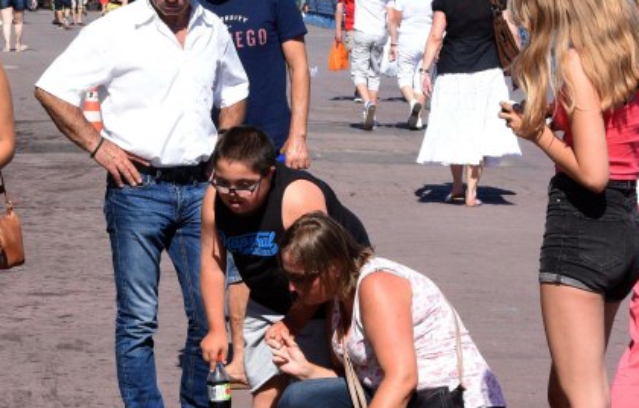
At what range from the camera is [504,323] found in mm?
10549

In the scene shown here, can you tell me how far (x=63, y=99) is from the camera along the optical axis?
7.15 m

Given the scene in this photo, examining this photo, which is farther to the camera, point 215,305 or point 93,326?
point 93,326

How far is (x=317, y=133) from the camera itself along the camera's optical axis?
2180 centimetres

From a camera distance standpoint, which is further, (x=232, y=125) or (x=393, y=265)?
(x=232, y=125)

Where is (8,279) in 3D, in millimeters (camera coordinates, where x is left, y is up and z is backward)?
(1825, -440, -11818)

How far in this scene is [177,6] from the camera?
7.15 meters

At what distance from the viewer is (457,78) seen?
51.6 feet

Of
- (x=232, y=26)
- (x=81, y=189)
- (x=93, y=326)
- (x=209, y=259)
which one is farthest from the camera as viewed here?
(x=81, y=189)

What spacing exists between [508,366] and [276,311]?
106 inches

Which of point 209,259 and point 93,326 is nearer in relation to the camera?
point 209,259

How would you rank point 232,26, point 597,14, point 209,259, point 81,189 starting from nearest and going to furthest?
point 597,14, point 209,259, point 232,26, point 81,189

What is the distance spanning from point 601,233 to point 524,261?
704 centimetres

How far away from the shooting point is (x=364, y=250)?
21.0 feet

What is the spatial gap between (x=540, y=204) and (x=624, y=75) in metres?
10.3

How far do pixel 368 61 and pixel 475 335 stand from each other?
12.4 metres

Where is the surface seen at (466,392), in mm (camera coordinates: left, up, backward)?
(-461, -591, -6407)

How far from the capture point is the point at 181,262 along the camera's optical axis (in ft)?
23.9

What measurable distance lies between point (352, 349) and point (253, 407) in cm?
76

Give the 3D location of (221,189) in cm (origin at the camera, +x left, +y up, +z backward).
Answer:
(32, 5, -663)

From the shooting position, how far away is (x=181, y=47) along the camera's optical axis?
23.8 feet

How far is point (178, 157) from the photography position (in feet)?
23.4

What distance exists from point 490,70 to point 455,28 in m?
0.43
